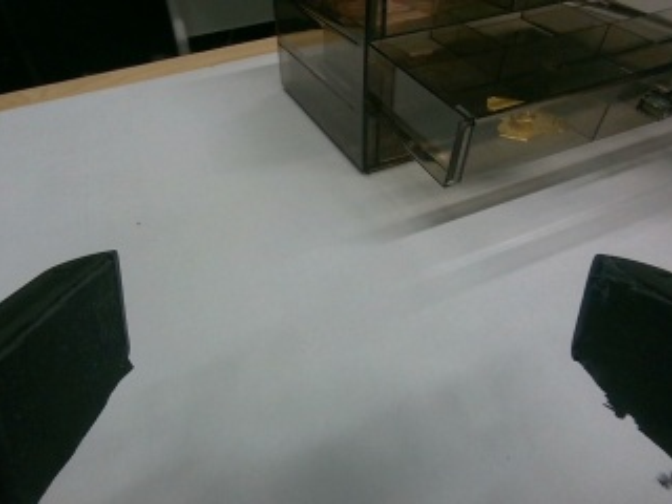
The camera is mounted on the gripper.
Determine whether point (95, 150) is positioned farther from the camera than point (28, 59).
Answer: Nope
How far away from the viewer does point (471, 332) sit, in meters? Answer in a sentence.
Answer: I'd say 0.177 metres.
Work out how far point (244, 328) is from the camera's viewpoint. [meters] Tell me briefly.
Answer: Roughly 0.180 metres.
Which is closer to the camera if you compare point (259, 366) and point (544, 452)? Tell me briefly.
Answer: Closer: point (544, 452)
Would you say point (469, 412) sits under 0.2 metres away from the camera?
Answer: Yep
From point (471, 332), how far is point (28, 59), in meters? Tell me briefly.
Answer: ~1.559 metres
